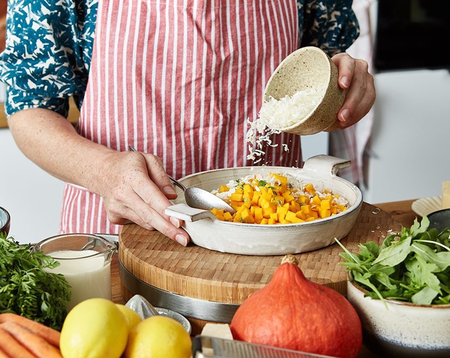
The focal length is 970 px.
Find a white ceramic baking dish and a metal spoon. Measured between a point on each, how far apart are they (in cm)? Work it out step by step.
White ceramic baking dish: at (269, 233), depth ≈ 126.4 cm
Metal spoon: at (200, 197), depth ≈ 140.2 cm
Gap across the image ≈ 10.4 cm
Depth gap = 140.2 − 126.4 = 13.8 cm
Total distance = √(gap across the image² + depth gap²) = √(10.4² + 13.8²) = 17.3 cm
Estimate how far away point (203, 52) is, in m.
1.570
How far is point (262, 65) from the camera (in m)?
1.635
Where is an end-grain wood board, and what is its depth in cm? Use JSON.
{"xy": [238, 268], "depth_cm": 125.6}
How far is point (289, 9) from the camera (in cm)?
165.3
